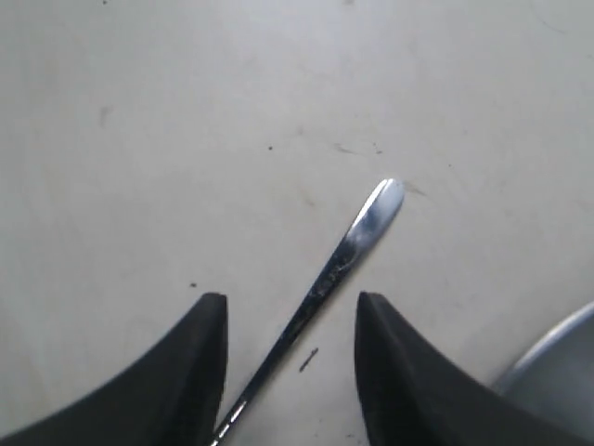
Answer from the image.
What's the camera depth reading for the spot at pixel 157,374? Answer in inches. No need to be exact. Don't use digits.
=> Three inches
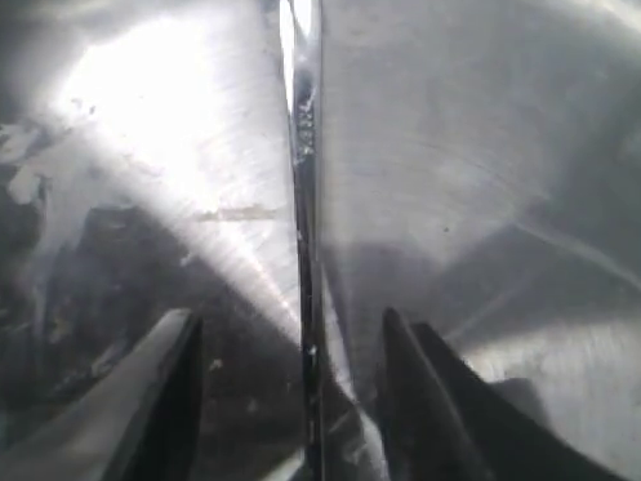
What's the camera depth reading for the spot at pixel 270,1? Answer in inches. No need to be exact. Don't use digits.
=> Six inches
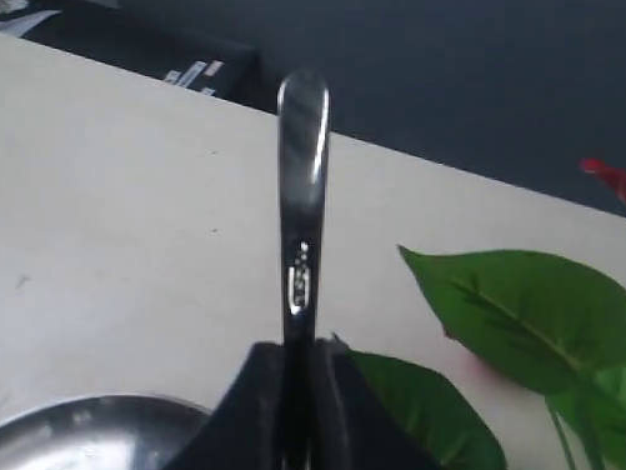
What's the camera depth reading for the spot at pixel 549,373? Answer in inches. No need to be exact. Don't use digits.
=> Eleven inches
